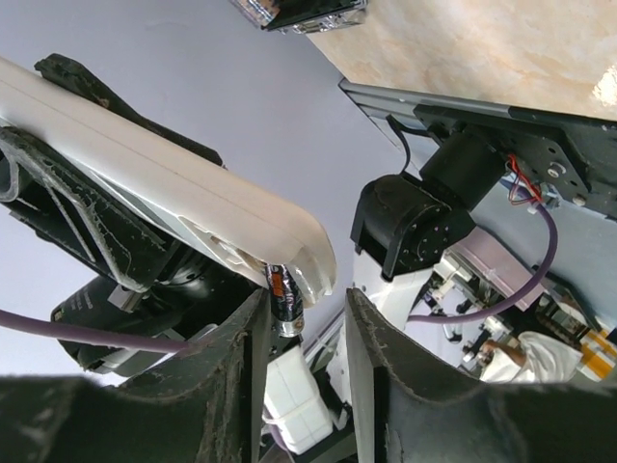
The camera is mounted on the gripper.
Along the camera's viewing axis, the point at column 174, row 124 is 0.586 meters out.
distance from the point at column 137, row 107 to the point at column 174, row 124 is roughly 0.051 meters
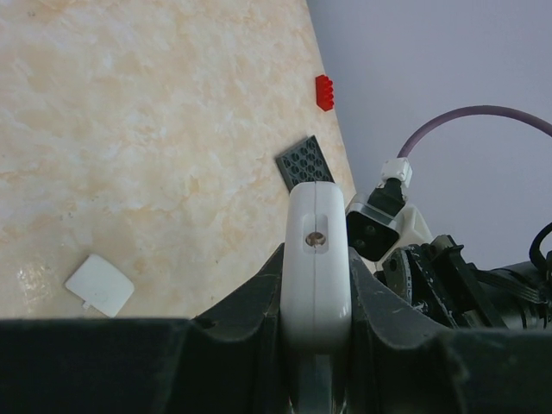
Along the camera's viewing axis, the point at column 72, row 247 is 0.321 meters out.
distance from the point at column 467, row 134 to the point at column 176, row 302 is roughly 0.609 meters
